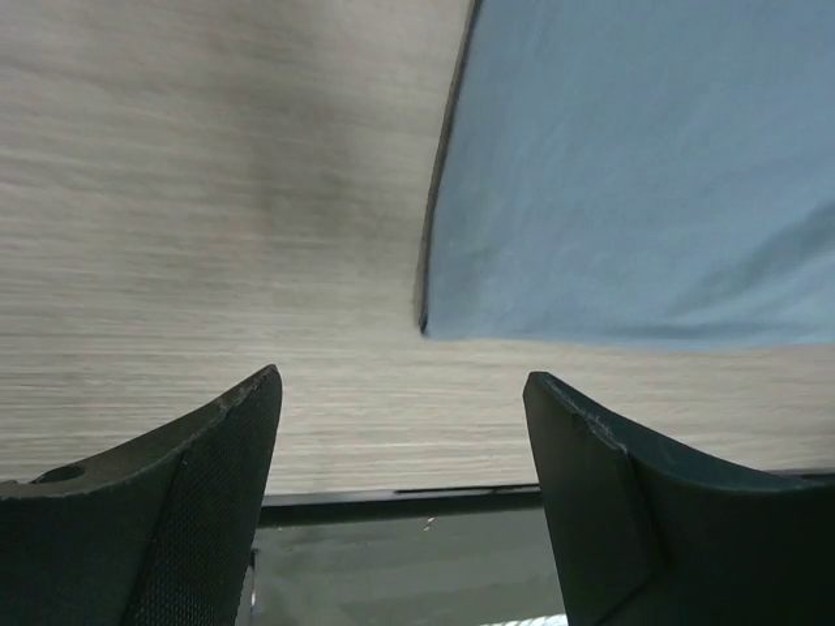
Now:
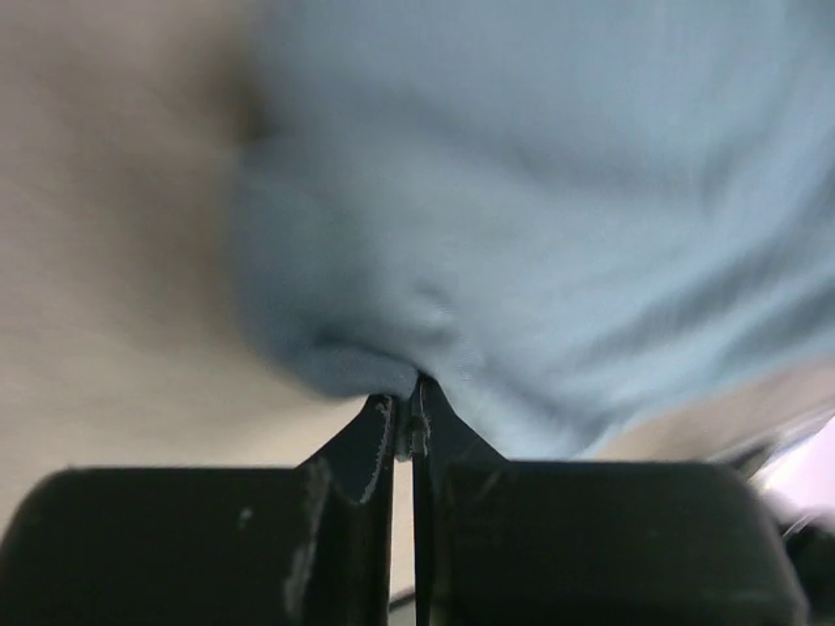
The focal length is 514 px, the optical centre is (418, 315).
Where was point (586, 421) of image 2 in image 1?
[753, 327]
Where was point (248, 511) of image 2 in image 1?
on the gripper
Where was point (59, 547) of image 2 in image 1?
on the gripper
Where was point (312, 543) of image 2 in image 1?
on the gripper
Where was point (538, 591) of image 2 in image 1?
on the gripper
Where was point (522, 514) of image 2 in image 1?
on the gripper
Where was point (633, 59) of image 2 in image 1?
out of view
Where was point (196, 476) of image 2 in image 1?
on the gripper
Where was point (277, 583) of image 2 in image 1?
on the gripper
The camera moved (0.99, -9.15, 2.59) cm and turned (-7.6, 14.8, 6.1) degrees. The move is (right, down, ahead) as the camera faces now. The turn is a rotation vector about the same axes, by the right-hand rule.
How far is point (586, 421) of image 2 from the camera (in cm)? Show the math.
Same point in image 1: (753, 327)
Lens distortion: small
Without the rotation = (753, 327) rotated by (7.6, -14.8, -6.1) degrees = (586, 236)
Parallax in y = 236 - 421 = -185 px
Pixels from centre = 236 - 315 = -79 px
Depth = (focal length * move down - pixels from centre * move ahead) / parallax = (514 * (-9.15) - (-79) * 2.59) / (-185) = (-4703.1 - (-204.61)) / (-185) = -4498.49 / (-185) = 24.3 cm
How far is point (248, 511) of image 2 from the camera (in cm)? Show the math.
Same point in image 1: it moves with the camera, so can't triangulate
Depth ~ 3.2 cm
